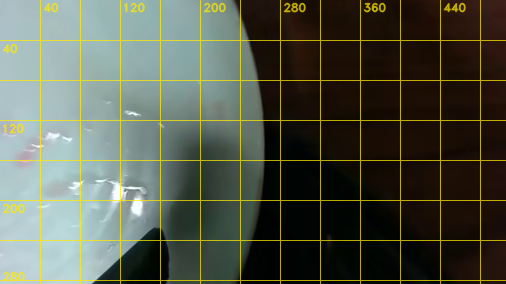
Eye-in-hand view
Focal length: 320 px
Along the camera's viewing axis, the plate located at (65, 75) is 11.3 cm out.
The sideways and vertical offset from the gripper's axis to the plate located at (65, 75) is 5.9 cm to the left and 4.3 cm up.
